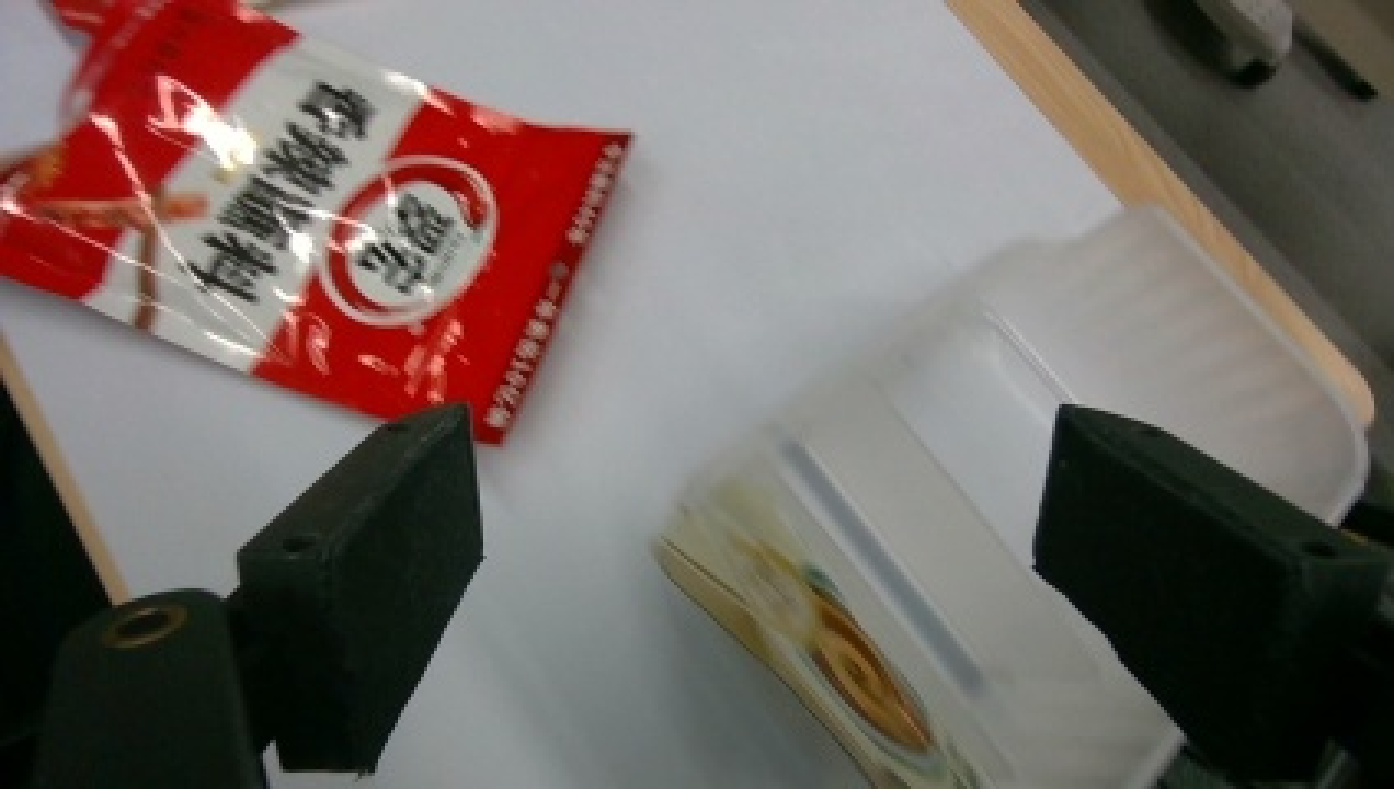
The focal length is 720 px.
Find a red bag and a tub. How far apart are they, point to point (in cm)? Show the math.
Red bag: pixel (310, 215), depth ≈ 28.6 cm
Tub: pixel (1122, 376), depth ≈ 32.8 cm
Offset in the image plane ≈ 35.8 cm
Depth offset = 32.8 − 28.6 = 4.2 cm
Straight-line distance = √(offset in the image plane² + depth offset²) = √(35.8² + 4.2²) = 36.0 cm
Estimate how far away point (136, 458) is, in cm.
24.3
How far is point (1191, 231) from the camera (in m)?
0.446
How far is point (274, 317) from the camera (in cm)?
26.8
